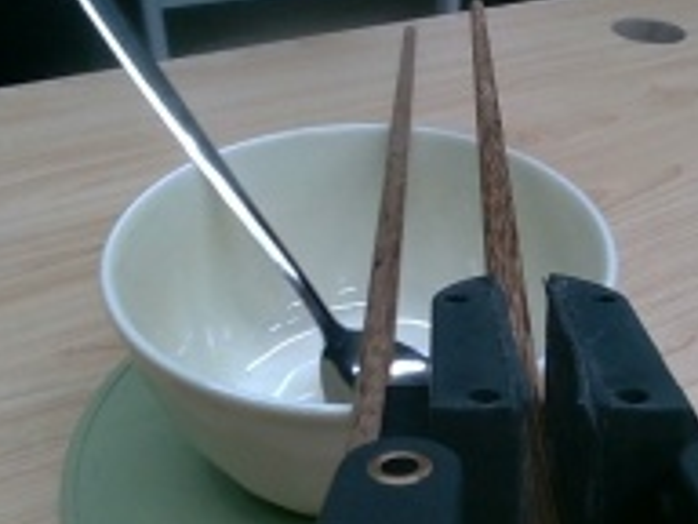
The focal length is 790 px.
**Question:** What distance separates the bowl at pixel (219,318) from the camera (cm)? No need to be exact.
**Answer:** About 23cm

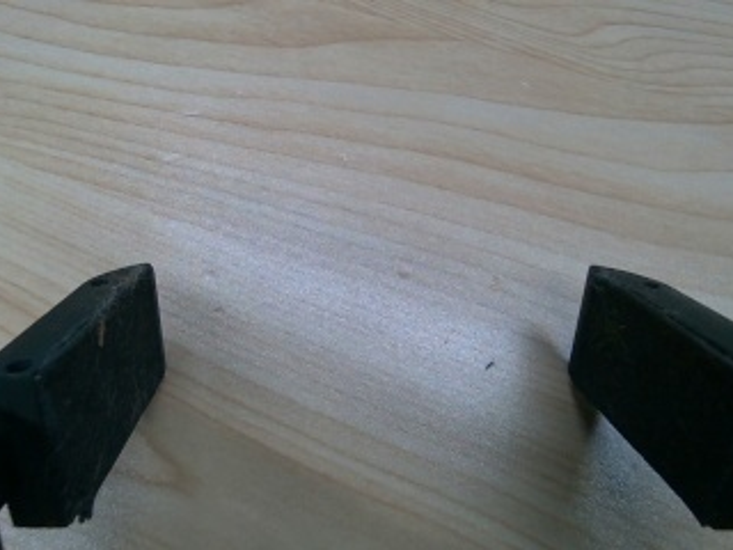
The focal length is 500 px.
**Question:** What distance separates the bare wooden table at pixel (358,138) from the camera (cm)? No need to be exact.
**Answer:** About 13cm

